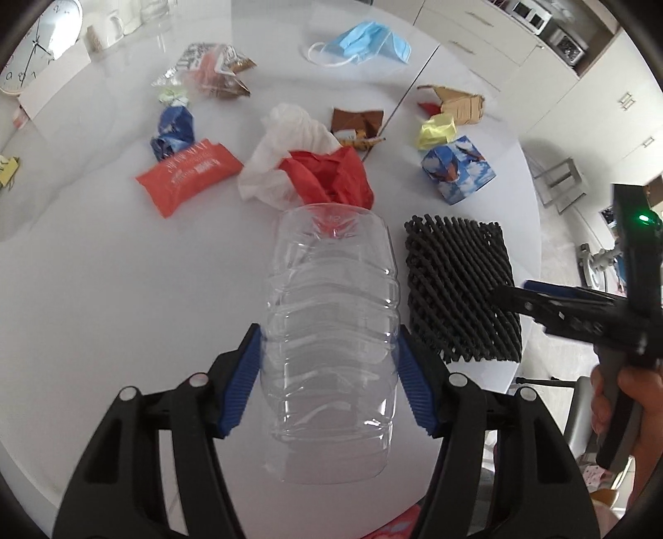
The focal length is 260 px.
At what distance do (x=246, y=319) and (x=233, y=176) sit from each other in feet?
0.373

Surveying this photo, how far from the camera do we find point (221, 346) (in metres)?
0.154

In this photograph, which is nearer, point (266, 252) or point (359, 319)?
point (359, 319)

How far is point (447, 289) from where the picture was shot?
6.74 inches

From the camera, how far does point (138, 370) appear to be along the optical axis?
0.136m

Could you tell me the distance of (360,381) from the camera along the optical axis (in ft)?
0.320

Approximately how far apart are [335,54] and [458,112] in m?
0.191

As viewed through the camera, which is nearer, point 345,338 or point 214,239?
point 345,338

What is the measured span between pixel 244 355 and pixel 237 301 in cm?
8.0

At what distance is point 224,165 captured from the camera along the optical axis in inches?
6.91

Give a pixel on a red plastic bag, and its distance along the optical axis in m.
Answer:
(331, 174), 0.156 m

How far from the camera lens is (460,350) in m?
0.155

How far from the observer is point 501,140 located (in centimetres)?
28.1

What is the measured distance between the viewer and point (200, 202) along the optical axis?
177mm

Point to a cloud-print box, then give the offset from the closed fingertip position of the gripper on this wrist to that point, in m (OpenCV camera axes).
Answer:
(456,169), offset (0.108, -0.117, 0.050)

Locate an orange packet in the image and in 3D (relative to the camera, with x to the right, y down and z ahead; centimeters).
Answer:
(186, 174), at (-10.3, -7.0, 15.8)

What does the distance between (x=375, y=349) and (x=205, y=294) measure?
0.120m

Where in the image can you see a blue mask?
(364, 42)

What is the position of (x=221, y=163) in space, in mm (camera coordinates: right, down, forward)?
(-81, -81, 173)

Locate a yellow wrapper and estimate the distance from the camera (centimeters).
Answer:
[435,131], 21.9 centimeters

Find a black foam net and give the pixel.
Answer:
(460, 285)

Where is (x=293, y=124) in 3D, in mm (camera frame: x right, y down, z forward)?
(-27, -118, 184)

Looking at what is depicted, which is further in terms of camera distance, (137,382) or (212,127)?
(212,127)
